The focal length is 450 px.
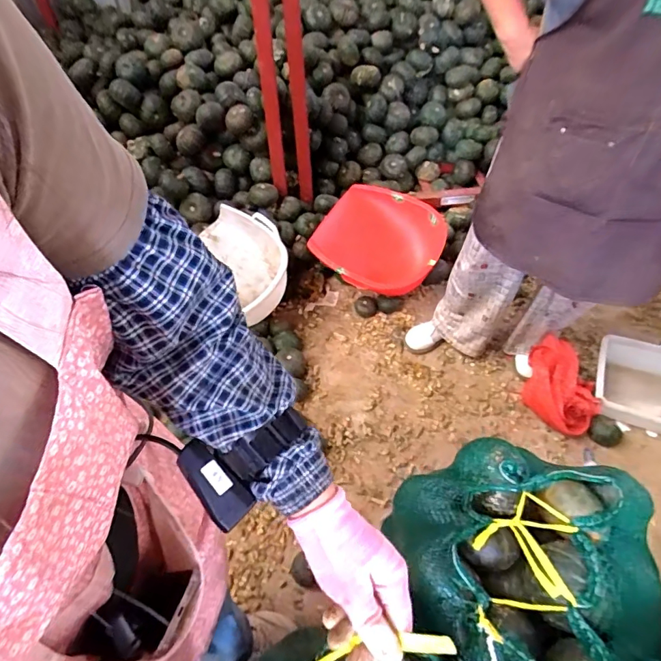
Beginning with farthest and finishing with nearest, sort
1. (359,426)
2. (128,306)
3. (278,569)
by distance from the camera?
(359,426) > (278,569) > (128,306)

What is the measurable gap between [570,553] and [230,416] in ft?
1.415

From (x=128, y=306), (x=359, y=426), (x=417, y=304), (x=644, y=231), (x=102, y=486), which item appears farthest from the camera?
(x=417, y=304)

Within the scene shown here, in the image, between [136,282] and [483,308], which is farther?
[483,308]

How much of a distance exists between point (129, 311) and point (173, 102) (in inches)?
60.24

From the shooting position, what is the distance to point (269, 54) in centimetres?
139.7

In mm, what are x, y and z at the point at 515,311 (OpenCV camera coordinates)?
(615, -63, 1521)

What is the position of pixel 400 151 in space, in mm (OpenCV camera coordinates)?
(269, -690, 1765)

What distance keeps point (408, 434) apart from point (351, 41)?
135.9 cm

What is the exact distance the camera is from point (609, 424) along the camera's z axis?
119.7cm

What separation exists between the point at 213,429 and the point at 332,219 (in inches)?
52.49

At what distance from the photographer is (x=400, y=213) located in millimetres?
1548

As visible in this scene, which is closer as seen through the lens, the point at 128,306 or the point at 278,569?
the point at 128,306

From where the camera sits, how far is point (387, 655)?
1.036 feet

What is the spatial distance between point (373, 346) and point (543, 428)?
54.9 centimetres

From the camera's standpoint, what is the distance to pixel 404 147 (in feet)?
5.754

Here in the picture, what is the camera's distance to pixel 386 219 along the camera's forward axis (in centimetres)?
154.2

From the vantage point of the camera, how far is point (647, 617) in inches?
20.56

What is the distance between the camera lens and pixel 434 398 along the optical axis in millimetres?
1362

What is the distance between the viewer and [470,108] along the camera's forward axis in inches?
67.83

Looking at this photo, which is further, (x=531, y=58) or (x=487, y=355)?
(x=487, y=355)

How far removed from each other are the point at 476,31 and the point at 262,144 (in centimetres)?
85.7

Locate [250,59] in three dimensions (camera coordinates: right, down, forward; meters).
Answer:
(-0.276, -0.927, 1.557)
